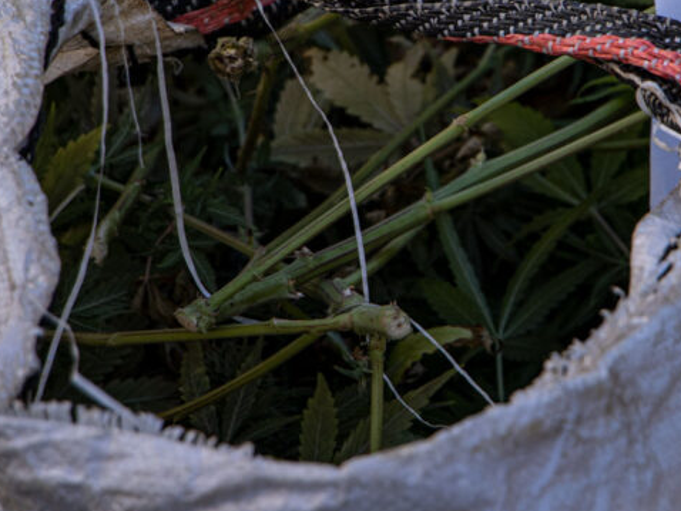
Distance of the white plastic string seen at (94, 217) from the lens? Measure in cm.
Around 66.9 centimetres.
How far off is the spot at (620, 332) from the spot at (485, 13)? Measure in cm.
Around 18.0 centimetres.
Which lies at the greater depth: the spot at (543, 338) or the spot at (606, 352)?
The spot at (543, 338).
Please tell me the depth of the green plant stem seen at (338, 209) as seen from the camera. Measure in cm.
Around 70.4 centimetres.
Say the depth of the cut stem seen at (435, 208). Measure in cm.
Around 70.2 centimetres.
